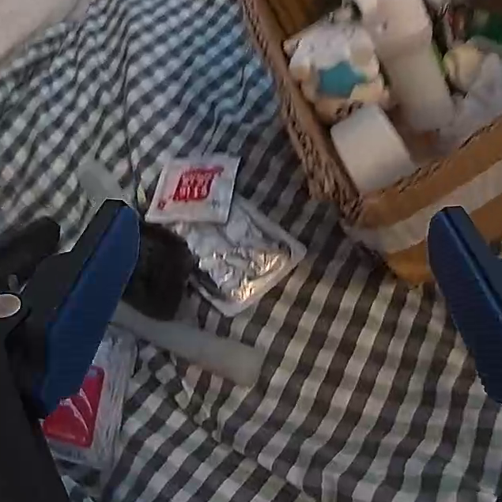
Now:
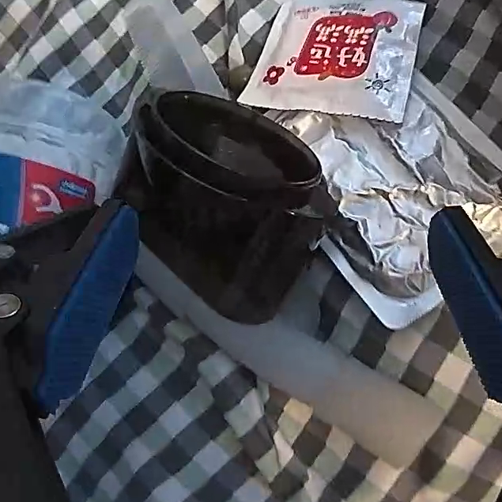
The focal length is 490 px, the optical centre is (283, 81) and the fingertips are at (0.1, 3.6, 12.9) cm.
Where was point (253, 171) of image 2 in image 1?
[153, 247]
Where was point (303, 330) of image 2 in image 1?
[190, 325]
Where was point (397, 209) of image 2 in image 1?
[227, 262]
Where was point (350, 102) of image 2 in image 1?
[201, 214]
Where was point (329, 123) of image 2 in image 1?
[191, 225]
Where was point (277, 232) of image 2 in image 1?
[168, 277]
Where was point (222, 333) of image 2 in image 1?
[149, 332]
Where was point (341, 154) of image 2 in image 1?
[198, 239]
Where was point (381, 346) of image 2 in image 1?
[229, 328]
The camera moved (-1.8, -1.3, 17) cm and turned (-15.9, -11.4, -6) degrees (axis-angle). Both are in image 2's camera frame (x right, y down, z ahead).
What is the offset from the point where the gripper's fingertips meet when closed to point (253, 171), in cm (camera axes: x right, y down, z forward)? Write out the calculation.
In image 1: (153, 247)
Lens distortion: too large to triangulate
Estimated depth ~ 14.0 cm
Right of the camera = (x - centre x) * depth / focal length = (253 - 283) * 14.0 / 490 = -0.9 cm
Down from the camera = (y - centre y) * depth / focal length = (171 - 81) * 14.0 / 490 = 2.6 cm
Offset = (right, down, depth) - fingertips = (-0.9, 2.6, 14.0) - (0.1, 3.6, 12.9) = (-1.0, -1.0, 1.1) cm
Would closing now pinch that exact spot? maybe
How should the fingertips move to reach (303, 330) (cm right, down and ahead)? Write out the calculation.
In image 1: (190, 325)
Lens distortion: too large to triangulate
Estimated depth ~ 14.4 cm
Right of the camera ~ 0.7 cm
Down from the camera ~ 8.1 cm
Offset = (right, down, depth) - fingertips = (0.7, 8.1, 14.4) - (0.1, 3.6, 12.9) = (0.6, 4.5, 1.5) cm
Would closing now pinch that exact spot? no
